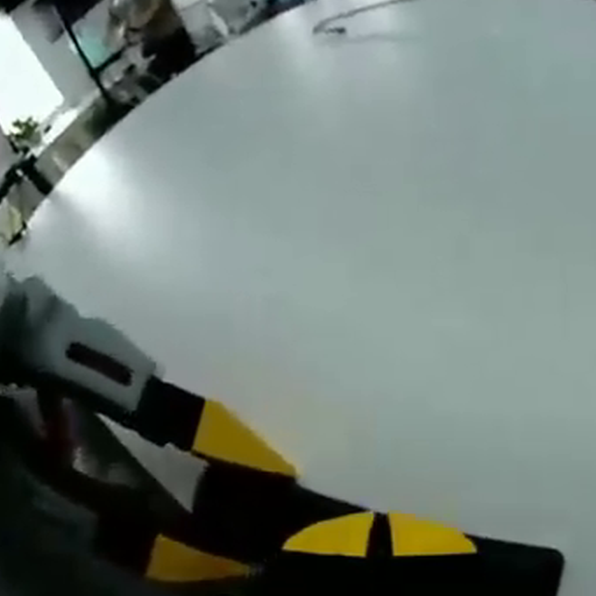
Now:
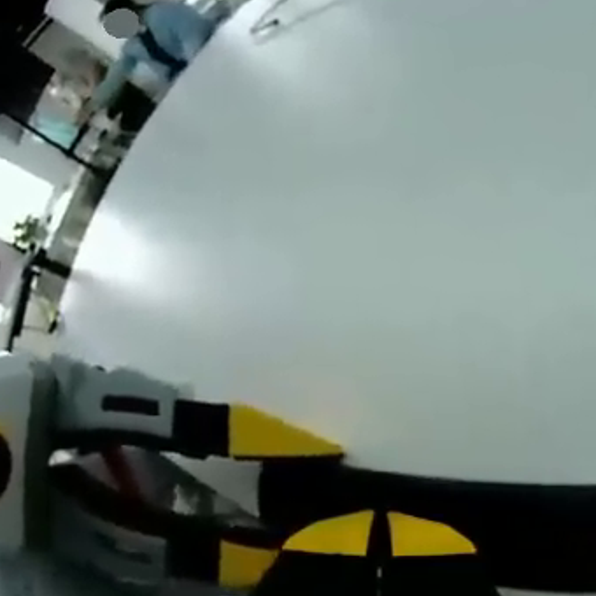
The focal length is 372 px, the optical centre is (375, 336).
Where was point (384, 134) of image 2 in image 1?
[414, 178]
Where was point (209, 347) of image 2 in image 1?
[175, 321]
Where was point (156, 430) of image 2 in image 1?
[120, 400]
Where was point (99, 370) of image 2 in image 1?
[73, 312]
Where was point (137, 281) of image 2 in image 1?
[117, 227]
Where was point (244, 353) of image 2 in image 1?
[211, 339]
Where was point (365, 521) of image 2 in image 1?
on the gripper
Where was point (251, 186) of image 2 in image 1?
[266, 178]
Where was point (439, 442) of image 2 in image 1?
[390, 482]
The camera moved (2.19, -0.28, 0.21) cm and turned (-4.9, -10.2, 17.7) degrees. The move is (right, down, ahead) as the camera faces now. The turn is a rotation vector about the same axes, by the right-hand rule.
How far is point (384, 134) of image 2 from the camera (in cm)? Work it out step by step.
Same point in image 1: (414, 178)
Lens distortion: too large to triangulate
Estimated depth ≈ 20.6 cm
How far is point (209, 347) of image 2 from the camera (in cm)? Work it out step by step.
Same point in image 1: (175, 321)
Lens distortion: too large to triangulate
Estimated depth ≈ 23.0 cm
